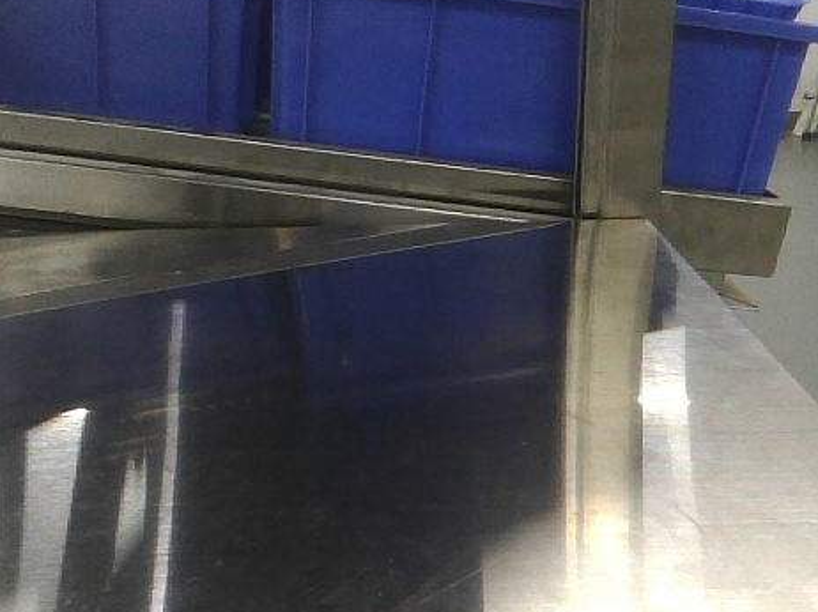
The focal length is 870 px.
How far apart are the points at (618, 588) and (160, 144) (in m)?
0.59
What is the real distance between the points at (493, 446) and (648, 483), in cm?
6.9
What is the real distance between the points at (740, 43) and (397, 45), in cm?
29.4
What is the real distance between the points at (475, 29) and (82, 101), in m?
0.39
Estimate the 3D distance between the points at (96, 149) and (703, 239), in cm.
52.3
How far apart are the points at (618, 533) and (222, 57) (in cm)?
67.9
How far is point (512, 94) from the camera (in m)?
0.75
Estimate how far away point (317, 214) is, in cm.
71.3
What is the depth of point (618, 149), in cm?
69.0
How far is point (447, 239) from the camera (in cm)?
77.1
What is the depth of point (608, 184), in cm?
70.0
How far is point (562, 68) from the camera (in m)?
0.74
